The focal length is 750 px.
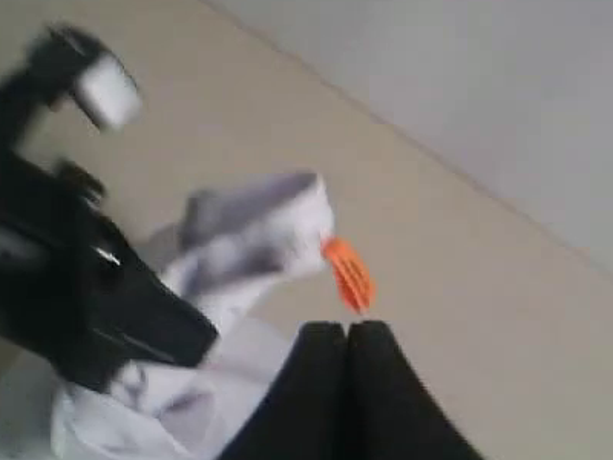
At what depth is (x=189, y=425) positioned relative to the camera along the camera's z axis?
0.563 metres

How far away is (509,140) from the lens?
26.05 inches

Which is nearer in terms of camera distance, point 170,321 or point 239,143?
point 170,321

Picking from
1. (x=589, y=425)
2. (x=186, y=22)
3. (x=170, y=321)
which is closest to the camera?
(x=170, y=321)

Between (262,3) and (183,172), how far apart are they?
0.201 meters

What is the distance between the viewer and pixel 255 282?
0.371 m

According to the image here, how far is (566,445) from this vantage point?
600mm

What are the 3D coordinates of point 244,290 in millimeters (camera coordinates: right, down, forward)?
(-30, 29, 372)

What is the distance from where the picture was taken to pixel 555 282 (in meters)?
0.678

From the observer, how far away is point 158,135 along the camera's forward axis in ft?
2.319

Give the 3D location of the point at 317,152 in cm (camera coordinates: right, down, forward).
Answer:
(1.1, -7.4, 72.1)

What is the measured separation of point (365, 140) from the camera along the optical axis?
738mm

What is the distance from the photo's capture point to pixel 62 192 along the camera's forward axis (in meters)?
0.335

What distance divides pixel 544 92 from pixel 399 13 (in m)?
0.144

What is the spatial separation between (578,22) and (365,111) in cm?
26.7

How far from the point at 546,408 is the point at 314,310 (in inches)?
7.92

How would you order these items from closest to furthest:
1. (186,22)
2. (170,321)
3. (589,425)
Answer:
(170,321)
(589,425)
(186,22)

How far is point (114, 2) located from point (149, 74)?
0.361ft

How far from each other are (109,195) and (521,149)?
0.364 m

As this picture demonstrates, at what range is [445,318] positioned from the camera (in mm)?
645

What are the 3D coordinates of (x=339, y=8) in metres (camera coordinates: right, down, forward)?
(0.030, -0.206, 0.689)

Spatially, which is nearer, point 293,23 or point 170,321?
point 170,321

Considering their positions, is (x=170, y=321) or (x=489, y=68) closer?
(x=170, y=321)
